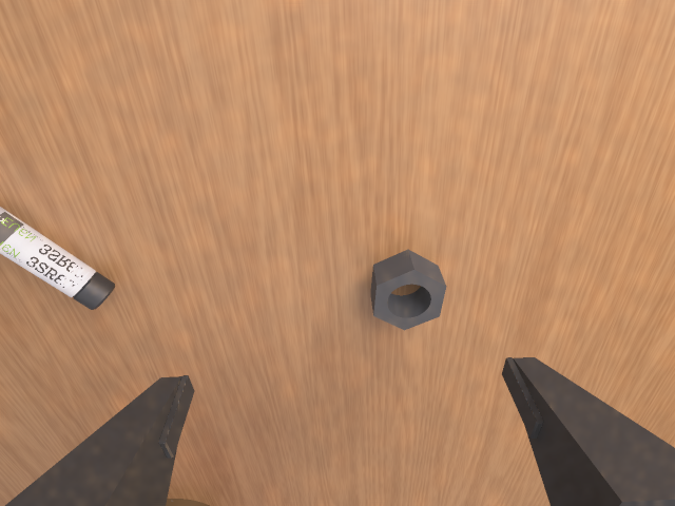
Operator: What's the forward offset of the nut from the fingertips along the tool axis (millimetres)? Reply in plain English.
Robot: About 60 mm.
Operator: Looking at this photo, what's the depth of the spot at column 569, row 235 (millimetres)? Reply in plain English.
Robot: It's 189 mm away.
Operator: Please report the left/right offset of the spot at column 127, row 106 from the gripper. Use millimetres. Reply in plain English.
Robot: Something like 82 mm to the left.
Operator: whats the distance to the spot at column 616, row 330 from the gripper fingers
Use millimetres. Reply in plain English.
Robot: roughly 175 mm
Operator: How big is the sideways gap from the hand to the nut, and which way (millimetres)? Reply in plain English.
Robot: Estimate: 36 mm to the right.
Operator: fingertips to the spot at column 127, row 106, forward component along the approach axis only (millimetres)? Reply in plain English.
Robot: Still 69 mm.
Operator: is the spot at column 569, row 235 left of the jaws
True or false?
Robot: false
